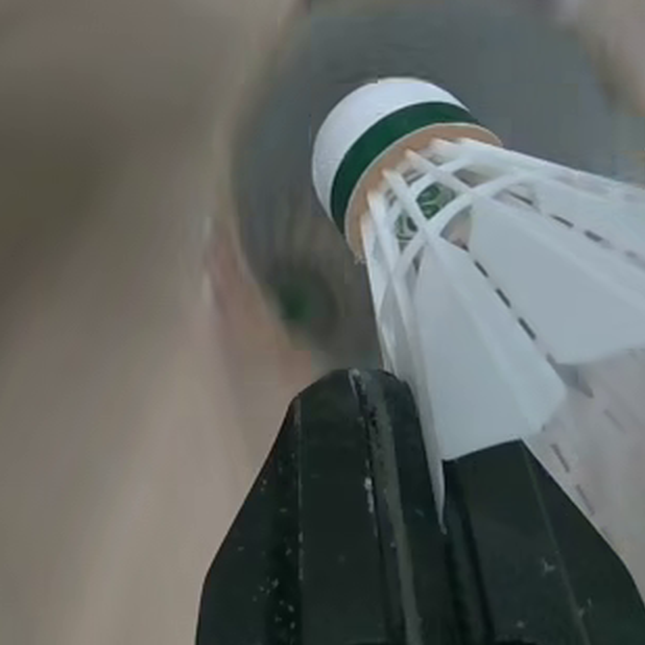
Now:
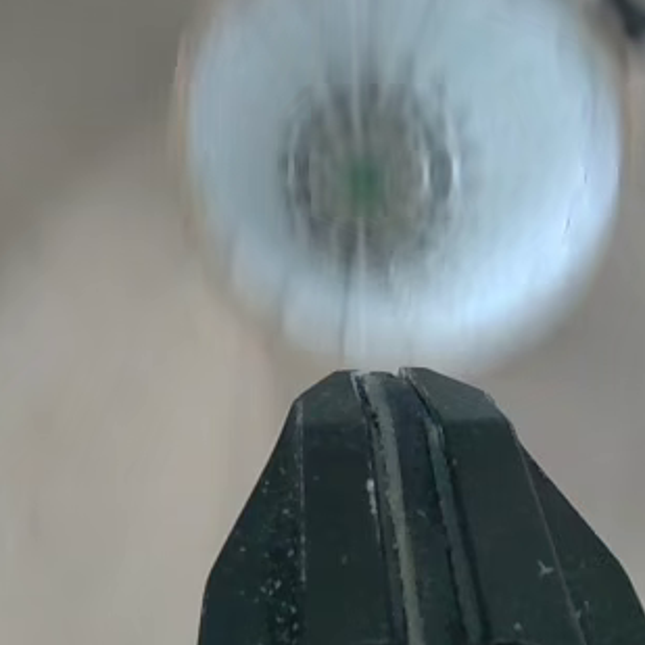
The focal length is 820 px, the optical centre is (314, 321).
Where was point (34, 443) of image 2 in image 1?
[41, 587]
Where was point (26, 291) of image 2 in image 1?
out of view
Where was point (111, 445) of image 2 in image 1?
[127, 566]
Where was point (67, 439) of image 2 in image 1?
[77, 572]
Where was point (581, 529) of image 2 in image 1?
on the gripper
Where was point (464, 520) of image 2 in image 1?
on the gripper
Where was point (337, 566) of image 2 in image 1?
on the gripper
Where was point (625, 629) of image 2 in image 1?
on the gripper
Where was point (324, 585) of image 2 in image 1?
on the gripper
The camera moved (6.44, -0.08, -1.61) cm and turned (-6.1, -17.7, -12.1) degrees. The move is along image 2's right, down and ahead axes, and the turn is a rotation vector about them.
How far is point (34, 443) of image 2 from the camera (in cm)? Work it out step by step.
Match in image 1: (41, 587)
Lens distortion: small
With the camera's turn undone = (41, 587) rotated by (6.1, 17.7, 12.1) degrees = (269, 449)
Shift in x = 269 - 34 = 235 px
Pixels from centre = 269 - 314 = -45 px
Depth = (focal length * move right - pixels from centre * move ahead) / shift = (820 * 6.44 - (-45) * (-1.61)) / 235 = (5280.8 - 72.45) / 235 = 5208.35 / 235 = 22.2 cm
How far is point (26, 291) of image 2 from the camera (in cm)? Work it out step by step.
Match in image 1: out of view, so can't triangulate
Depth by eye: about 23.3 cm
